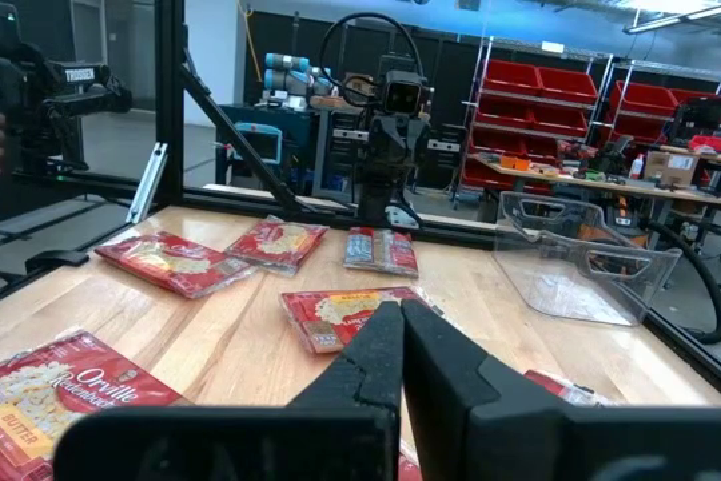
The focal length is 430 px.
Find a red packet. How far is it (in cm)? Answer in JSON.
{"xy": [10, 408], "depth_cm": 27.7}
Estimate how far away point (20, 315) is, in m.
0.390
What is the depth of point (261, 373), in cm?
36.1
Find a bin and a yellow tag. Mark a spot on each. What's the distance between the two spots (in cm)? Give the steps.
Bin: at (585, 275), depth ≈ 52.1 cm
Yellow tag: at (34, 441), depth ≈ 25.5 cm
Offset across the image ≈ 47.6 cm
Depth offset = 52.1 - 25.5 = 26.6 cm
Total distance = sqrt(offset across the image^2 + depth offset^2) = sqrt(47.6^2 + 26.6^2) = 54.5 cm
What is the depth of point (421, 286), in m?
0.569
